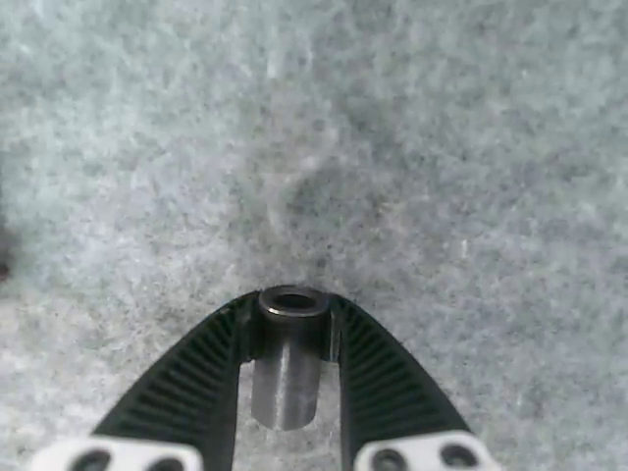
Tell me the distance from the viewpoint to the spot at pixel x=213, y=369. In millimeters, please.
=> Maybe 95 millimetres.
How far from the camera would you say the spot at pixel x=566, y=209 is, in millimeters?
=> 117 millimetres from the camera.
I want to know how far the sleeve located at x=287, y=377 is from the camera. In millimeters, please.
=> 113 millimetres, roughly.
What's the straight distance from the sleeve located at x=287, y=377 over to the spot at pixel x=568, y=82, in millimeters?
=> ~100 millimetres
